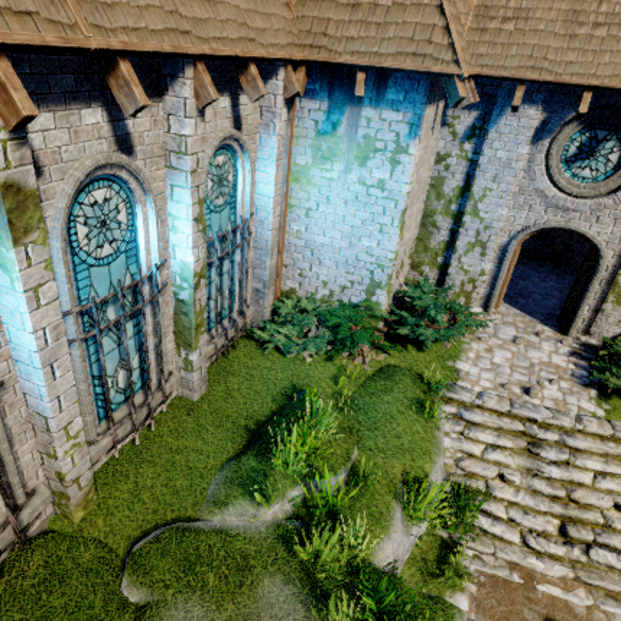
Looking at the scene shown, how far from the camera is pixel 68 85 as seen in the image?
16.3 feet

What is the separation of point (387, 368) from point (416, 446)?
8.18ft

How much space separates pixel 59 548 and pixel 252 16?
8605 millimetres

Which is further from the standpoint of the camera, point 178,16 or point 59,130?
point 178,16

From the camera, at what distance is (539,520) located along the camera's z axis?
928 centimetres

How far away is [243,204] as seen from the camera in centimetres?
946

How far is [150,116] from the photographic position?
6.29 metres

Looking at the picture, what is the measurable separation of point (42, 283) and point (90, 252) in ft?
4.26

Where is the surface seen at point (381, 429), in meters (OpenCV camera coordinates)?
(1.34, 2.28, 8.84)

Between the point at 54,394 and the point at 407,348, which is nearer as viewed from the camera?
the point at 54,394

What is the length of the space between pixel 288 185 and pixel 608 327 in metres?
8.97

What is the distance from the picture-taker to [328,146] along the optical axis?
1011 cm

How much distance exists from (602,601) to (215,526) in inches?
288

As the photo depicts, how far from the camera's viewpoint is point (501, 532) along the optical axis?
8.94 metres

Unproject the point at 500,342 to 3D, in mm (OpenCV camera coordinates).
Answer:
(4920, 866, 12329)

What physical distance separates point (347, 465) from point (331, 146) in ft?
21.6

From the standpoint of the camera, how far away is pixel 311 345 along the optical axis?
10.4 metres

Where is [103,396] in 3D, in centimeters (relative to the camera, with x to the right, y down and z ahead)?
(-322, 133, 695)

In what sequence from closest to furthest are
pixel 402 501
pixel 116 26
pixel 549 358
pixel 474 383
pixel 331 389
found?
pixel 116 26, pixel 402 501, pixel 331 389, pixel 474 383, pixel 549 358

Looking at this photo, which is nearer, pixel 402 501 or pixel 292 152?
pixel 402 501

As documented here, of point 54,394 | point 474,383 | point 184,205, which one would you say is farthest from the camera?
point 474,383

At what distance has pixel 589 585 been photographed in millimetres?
8747

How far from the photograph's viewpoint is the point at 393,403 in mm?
9570
